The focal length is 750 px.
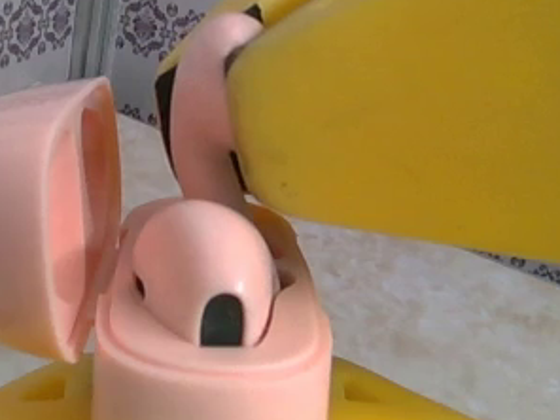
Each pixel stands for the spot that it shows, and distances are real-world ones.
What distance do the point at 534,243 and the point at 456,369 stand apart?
0.503m

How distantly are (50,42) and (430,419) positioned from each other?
0.766 meters

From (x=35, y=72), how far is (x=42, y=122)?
0.750m

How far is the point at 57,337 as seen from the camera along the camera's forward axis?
7.7 centimetres

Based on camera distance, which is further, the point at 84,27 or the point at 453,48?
the point at 84,27

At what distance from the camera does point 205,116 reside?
7.7 cm

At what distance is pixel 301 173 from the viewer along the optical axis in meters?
0.068

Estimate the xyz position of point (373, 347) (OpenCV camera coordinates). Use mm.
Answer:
(64, 95, 545)

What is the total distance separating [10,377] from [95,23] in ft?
1.590

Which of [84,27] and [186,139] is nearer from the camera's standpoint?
[186,139]

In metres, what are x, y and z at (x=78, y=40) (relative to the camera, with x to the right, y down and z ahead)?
(-0.229, -0.192, 0.815)

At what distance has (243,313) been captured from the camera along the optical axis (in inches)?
2.63

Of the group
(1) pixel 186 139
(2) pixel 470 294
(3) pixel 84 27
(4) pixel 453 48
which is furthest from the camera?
(3) pixel 84 27

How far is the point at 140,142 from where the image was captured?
2.361ft

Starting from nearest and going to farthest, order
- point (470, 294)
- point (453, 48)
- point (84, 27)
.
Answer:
point (453, 48), point (470, 294), point (84, 27)

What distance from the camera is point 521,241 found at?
0.064 m

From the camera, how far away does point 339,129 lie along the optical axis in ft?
0.214

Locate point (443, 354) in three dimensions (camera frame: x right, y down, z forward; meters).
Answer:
(0.114, 0.101, 0.556)

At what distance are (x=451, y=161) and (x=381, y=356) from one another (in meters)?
0.487

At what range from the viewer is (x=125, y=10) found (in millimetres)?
809

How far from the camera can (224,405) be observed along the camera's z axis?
0.064 meters
